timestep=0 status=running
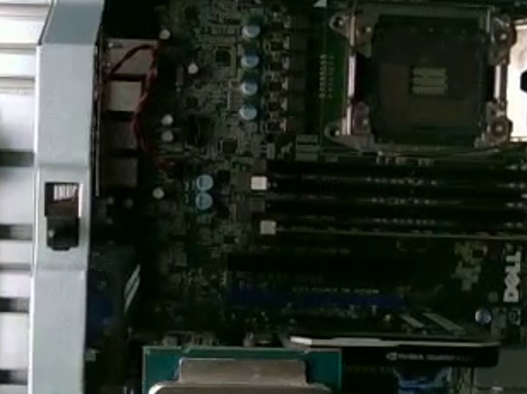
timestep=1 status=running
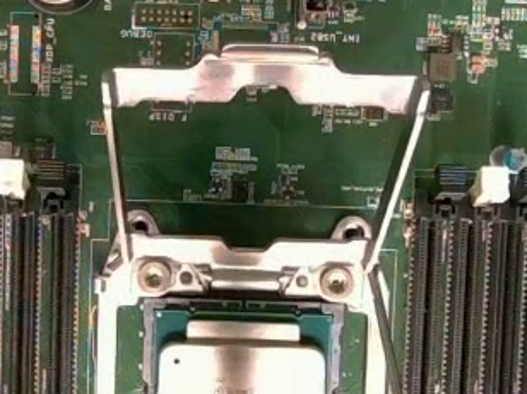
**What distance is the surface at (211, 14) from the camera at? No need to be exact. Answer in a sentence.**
The surface at (211, 14) is at a depth of 18 centimetres.

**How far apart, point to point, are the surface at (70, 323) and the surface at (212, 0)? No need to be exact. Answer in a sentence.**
Taking depth into account, the surface at (70, 323) and the surface at (212, 0) are 9 centimetres apart.

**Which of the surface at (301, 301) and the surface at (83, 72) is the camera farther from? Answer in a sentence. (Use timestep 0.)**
Ranking the surface at (301, 301) and the surface at (83, 72) by depth, the farther comes out as the surface at (301, 301).

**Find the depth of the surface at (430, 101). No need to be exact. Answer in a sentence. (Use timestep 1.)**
In camera coordinates, the surface at (430, 101) has a depth of 18 centimetres.

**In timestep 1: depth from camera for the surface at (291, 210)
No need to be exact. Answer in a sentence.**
The surface at (291, 210) is at a depth of 18 centimetres.

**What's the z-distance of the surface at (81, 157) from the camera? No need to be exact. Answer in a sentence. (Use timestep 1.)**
The surface at (81, 157) appears at a camera distance of 18 centimetres.

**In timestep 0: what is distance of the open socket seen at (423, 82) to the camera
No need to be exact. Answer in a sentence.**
The distance from the camera to the open socket seen at (423, 82) is 36 centimetres.

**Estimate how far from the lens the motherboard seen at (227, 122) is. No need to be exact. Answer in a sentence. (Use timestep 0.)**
The estimated depth of the motherboard seen at (227, 122) from the camera is 35 centimetres.

